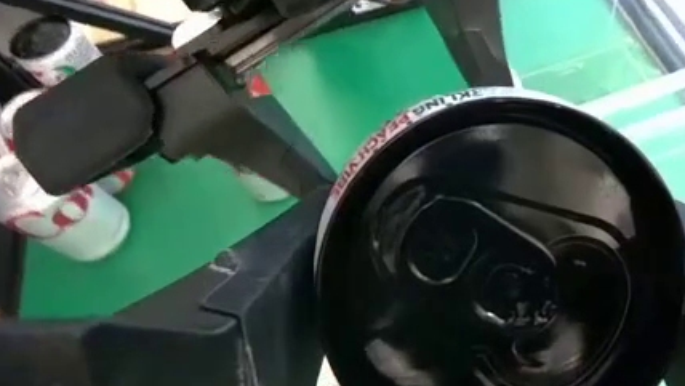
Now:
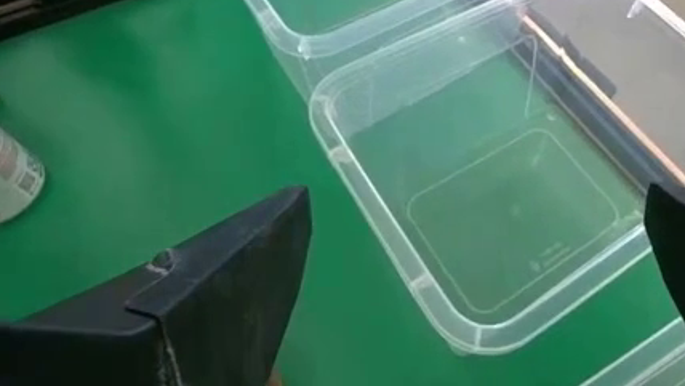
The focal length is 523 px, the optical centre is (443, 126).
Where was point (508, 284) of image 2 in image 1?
hidden
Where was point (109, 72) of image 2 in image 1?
[350, 86]
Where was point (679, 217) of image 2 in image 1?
on the gripper
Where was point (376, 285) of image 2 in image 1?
hidden
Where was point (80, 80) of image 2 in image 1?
[329, 90]
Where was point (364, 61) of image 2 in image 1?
hidden
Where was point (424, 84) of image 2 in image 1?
hidden
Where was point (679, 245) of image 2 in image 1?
on the gripper
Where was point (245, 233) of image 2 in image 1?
on the gripper
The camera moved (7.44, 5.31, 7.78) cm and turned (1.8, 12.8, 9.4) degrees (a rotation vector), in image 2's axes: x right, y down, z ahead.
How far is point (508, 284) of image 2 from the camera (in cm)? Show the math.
In image 1: hidden, so can't triangulate
Estimated depth ≈ 40.3 cm
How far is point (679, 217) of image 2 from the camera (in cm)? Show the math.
In image 1: it moves with the camera, so can't triangulate
Estimated depth ≈ 9.5 cm
